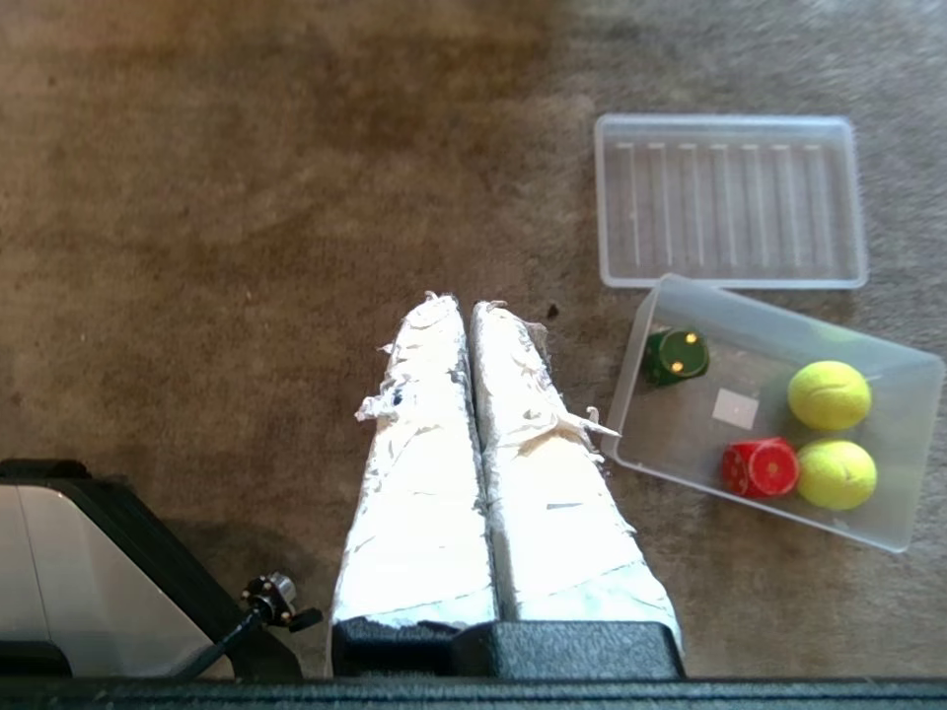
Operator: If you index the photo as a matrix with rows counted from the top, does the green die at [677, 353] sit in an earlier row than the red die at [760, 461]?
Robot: yes
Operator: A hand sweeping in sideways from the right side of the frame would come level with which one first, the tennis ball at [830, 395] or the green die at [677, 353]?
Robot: the tennis ball
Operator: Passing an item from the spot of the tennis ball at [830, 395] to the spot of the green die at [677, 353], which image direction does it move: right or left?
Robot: left
